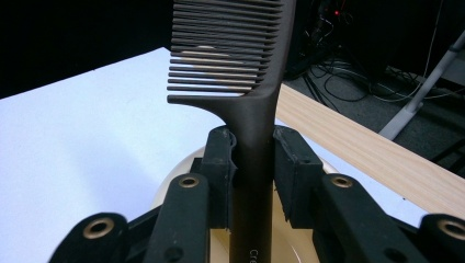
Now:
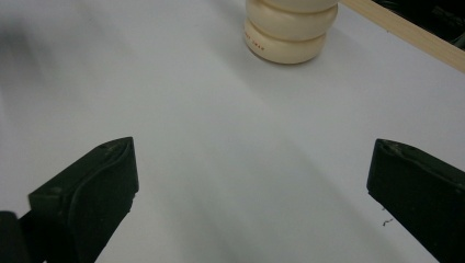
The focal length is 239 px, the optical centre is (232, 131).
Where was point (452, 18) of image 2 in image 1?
[400, 73]
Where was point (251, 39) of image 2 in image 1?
out of view
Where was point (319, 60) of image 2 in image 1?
out of view
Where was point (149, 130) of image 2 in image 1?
out of view
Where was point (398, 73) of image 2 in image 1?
out of view
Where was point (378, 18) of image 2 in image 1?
[374, 153]
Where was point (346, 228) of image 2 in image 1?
out of view
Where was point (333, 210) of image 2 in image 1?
out of view
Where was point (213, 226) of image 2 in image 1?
out of view
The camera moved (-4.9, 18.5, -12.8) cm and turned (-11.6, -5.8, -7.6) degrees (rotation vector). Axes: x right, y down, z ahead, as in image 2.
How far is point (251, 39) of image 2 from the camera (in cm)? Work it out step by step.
In image 1: out of view, so can't triangulate
Depth by eye: about 27.8 cm
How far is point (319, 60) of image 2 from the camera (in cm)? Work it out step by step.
In image 1: out of view, so can't triangulate
Depth by eye: about 29.5 cm
